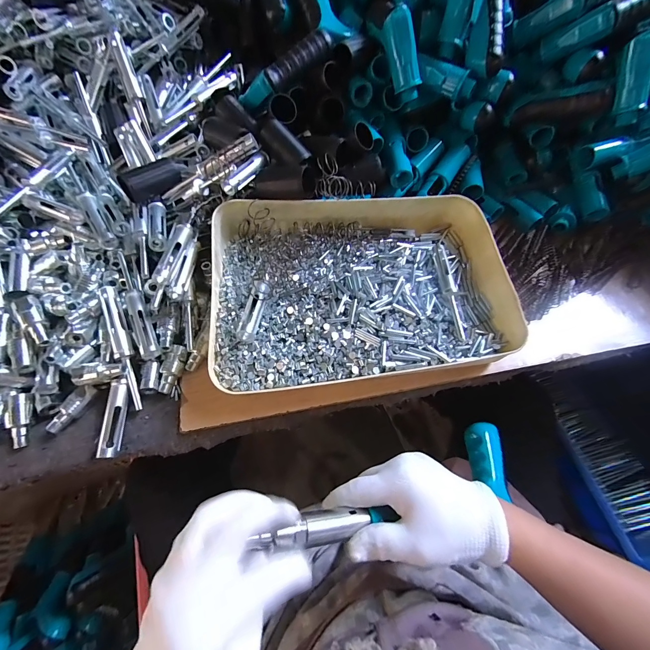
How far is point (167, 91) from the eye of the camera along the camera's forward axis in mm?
454

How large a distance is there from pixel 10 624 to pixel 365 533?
791mm

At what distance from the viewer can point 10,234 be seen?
37.4 cm

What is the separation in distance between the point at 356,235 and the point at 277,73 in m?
0.21

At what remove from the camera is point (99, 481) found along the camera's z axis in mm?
802

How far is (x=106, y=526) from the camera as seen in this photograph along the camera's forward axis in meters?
0.67

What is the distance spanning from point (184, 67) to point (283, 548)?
0.62 meters

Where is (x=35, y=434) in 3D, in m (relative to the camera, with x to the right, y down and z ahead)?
(-0.292, 0.110, 0.320)

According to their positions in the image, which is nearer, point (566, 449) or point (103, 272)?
point (103, 272)

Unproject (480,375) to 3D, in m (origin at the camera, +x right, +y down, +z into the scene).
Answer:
(0.174, 0.056, 0.354)

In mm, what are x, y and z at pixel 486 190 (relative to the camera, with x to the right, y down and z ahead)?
(243, -202, 478)

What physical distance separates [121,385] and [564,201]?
616 millimetres

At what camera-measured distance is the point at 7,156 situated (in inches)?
15.02

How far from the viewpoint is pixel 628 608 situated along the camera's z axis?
0.780 feet

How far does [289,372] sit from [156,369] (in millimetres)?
150

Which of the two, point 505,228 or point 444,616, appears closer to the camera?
point 444,616

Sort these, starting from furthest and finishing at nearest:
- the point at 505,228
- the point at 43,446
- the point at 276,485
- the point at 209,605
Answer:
the point at 276,485 → the point at 505,228 → the point at 43,446 → the point at 209,605

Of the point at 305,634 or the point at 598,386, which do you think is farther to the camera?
the point at 598,386

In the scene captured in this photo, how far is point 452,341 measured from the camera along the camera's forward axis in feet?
1.12

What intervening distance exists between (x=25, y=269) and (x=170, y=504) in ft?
1.14

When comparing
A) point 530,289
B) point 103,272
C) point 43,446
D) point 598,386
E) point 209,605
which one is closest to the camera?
point 209,605

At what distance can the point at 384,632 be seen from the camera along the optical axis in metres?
0.24

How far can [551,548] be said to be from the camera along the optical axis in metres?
0.25
